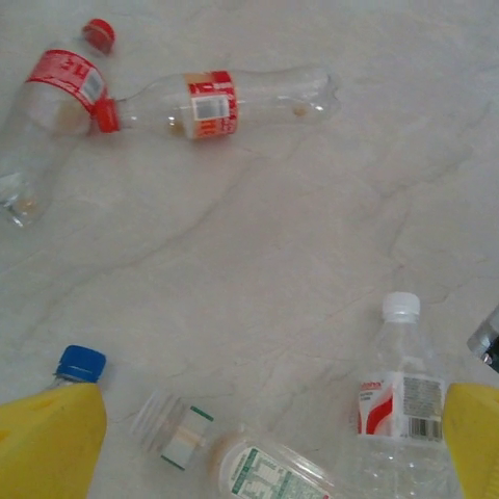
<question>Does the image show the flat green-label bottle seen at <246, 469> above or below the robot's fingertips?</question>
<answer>below</answer>
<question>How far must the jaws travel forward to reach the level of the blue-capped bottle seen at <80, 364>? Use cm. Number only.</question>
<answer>15.4</answer>
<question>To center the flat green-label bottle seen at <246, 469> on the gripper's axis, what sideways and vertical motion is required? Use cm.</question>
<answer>left 1.6, down 17.2</answer>
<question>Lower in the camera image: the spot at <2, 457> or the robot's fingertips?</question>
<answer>the spot at <2, 457></answer>
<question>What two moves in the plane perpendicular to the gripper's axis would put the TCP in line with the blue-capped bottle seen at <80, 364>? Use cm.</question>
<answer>left 13.4, down 12.5</answer>
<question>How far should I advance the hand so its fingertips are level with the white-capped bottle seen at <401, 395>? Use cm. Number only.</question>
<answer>15.7</answer>
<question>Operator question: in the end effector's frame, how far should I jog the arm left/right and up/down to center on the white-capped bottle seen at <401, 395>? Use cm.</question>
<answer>right 9.7, down 15.7</answer>
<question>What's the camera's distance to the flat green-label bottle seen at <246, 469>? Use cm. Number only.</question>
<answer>26.4</answer>
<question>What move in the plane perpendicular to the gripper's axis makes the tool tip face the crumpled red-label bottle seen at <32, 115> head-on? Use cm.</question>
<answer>left 20.0, up 2.5</answer>
